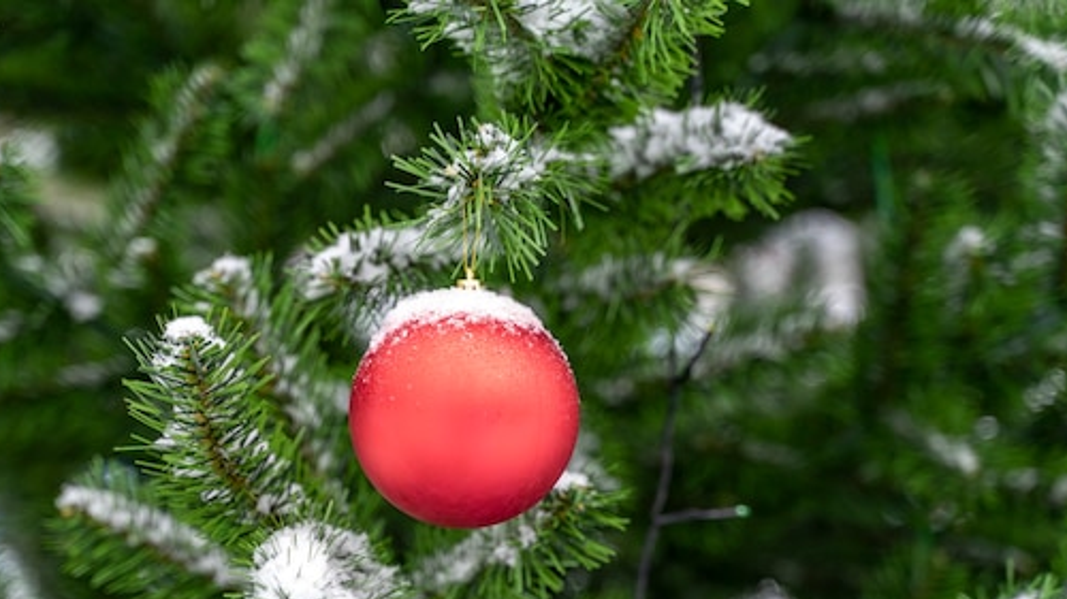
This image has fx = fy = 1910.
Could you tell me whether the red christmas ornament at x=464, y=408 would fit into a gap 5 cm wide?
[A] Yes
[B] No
B
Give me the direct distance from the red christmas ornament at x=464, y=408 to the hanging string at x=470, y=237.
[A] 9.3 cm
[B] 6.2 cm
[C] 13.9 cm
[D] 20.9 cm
A
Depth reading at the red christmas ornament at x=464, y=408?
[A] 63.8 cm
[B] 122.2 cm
A
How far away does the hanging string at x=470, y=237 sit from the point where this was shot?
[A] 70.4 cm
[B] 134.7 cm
A
